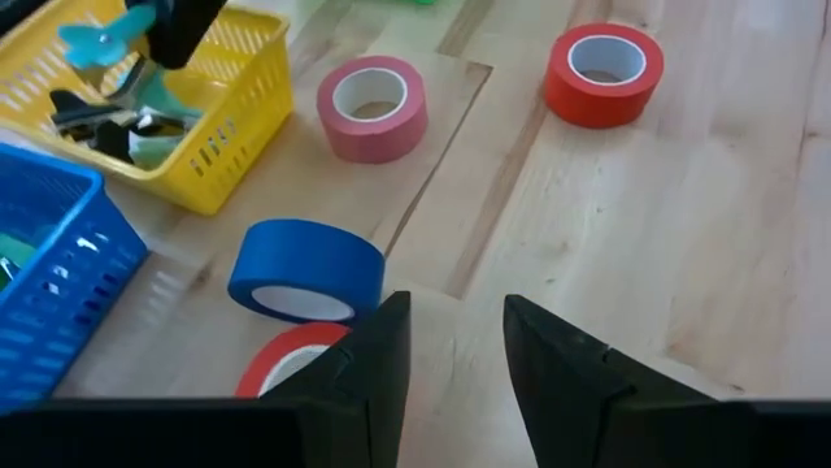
Query: How far from the camera would you say the blue tape roll @ (307, 277) is? Give it in cm. Just the number.
Result: 14.8
Query: Do you know how wide the red tape roll @ (607, 57) is? Give it in cm. Just the number.
Result: 5.7
Query: Give me the width of the pink tape roll @ (379, 78), please. Give it in cm. Just the number.
Result: 5.8
